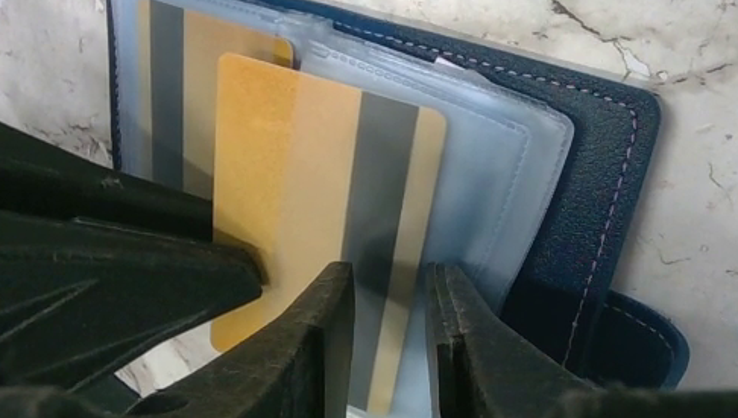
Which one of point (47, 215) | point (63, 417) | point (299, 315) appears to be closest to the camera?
point (63, 417)

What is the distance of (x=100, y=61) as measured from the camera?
8.61 inches

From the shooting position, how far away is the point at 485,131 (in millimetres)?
131

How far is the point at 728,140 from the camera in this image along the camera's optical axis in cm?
10.9

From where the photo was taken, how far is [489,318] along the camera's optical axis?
10.6cm

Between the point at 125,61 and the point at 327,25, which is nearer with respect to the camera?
the point at 327,25

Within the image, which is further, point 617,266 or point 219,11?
point 219,11

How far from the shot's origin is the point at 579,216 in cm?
12.6

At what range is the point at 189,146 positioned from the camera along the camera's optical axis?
7.25 inches

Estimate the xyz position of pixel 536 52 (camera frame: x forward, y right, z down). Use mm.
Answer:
(126, 33, -31)

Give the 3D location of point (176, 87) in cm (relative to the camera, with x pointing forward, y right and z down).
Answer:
(18.1, -5.1, -3.3)

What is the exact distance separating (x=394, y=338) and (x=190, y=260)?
5.1cm

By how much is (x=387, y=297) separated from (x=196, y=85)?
0.246ft

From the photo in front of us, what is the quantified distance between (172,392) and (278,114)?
8.3cm

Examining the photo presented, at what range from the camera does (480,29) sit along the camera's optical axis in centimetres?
13.2

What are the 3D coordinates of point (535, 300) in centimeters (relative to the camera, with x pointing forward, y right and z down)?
(13.7, 3.5, 1.9)

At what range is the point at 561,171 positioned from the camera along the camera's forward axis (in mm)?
125

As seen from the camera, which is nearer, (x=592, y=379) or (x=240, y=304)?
(x=592, y=379)

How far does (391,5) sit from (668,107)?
0.063 meters

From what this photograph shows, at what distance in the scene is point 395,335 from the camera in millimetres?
161

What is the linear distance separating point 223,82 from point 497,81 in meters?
0.066

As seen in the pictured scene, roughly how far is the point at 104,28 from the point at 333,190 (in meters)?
0.109

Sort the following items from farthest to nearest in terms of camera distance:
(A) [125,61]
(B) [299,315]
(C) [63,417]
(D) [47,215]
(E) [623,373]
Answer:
(A) [125,61]
(D) [47,215]
(E) [623,373]
(B) [299,315]
(C) [63,417]
